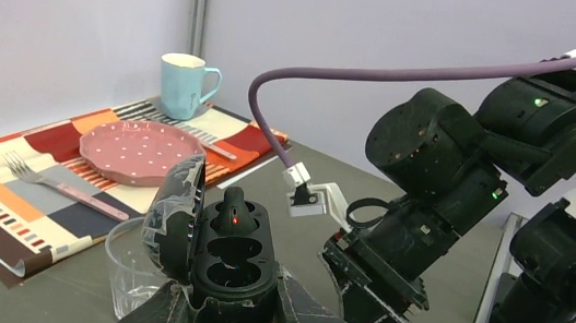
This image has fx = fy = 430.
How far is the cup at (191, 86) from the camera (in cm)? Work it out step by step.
Real span ≈ 12.0 cm
Edges: (190, 118), (192, 56)
Apparent span = √((192 − 190)² + (118 − 56)²) = 62 px
Distance from the camera = focal length × real span ÷ apparent span = 430 × 12.0 ÷ 62 = 83.2 cm
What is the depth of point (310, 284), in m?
0.51
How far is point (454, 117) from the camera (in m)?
0.30
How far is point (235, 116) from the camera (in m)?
0.91
